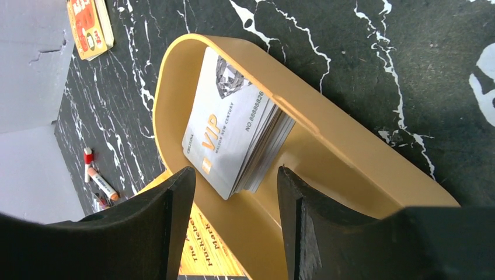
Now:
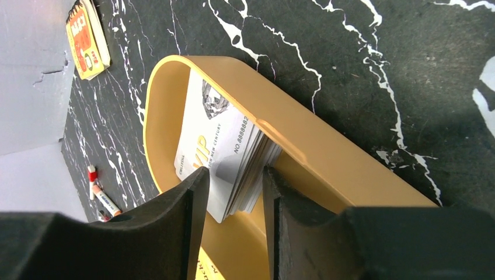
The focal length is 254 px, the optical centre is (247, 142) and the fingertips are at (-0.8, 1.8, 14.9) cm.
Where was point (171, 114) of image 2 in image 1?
[181, 94]
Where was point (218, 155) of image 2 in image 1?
[228, 133]
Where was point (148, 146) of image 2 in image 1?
[157, 126]
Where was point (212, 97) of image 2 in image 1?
[226, 76]
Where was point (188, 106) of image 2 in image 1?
[200, 85]
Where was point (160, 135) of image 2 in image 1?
[169, 115]
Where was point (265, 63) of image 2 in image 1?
[276, 46]
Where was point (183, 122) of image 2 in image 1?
[194, 101]
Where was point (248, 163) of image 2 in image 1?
[258, 141]
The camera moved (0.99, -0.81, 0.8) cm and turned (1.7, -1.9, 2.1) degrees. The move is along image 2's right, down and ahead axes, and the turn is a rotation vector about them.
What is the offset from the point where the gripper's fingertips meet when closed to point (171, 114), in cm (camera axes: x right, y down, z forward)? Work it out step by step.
In image 1: (181, 94)
Lens distortion: small
Corrected for the turn = (181, 94) rotated by (-1.7, 1.9, -2.1) degrees = (189, 104)
Shift in x = 189 - 171 = 18 px
Pixels from centre = 189 - 247 = -58 px
Depth = (focal length * move right - pixels from centre * move ahead) / shift = (254 * 0.99 - (-58) * 0.8) / 18 = (251.46 - (-46.4)) / 18 = 297.86 / 18 = 16.5 cm
Right of the camera = (x - centre x) * depth / focal length = (171 - 247) * 16.5 / 254 = -4.9 cm
Down from the camera = (y - centre y) * depth / focal length = (114 - 142) * 16.5 / 254 = -1.8 cm
Offset = (right, down, depth) - fingertips = (-4.9, -1.8, 16.5) - (-0.8, 1.8, 14.9) = (-4.1, -3.6, 1.6) cm
Between the fingers? no
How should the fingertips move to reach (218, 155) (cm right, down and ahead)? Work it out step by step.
In image 1: (228, 133)
Lens distortion: small
Corrected for the turn = (228, 133) rotated by (-1.7, 1.9, -2.1) degrees = (236, 141)
Shift in x = 236 - 218 = 18 px
Pixels from centre = 236 - 247 = -11 px
Depth = (focal length * move right - pixels from centre * move ahead) / shift = (254 * 0.99 - (-11) * 0.8) / 18 = (251.46 - (-8.8)) / 18 = 260.26 / 18 = 14.5 cm
Right of the camera = (x - centre x) * depth / focal length = (218 - 247) * 14.5 / 254 = -1.7 cm
Down from the camera = (y - centre y) * depth / focal length = (155 - 142) * 14.5 / 254 = 0.7 cm
Offset = (right, down, depth) - fingertips = (-1.7, 0.7, 14.5) - (-0.8, 1.8, 14.9) = (-0.9, -1.1, -0.4) cm
Between the fingers? maybe
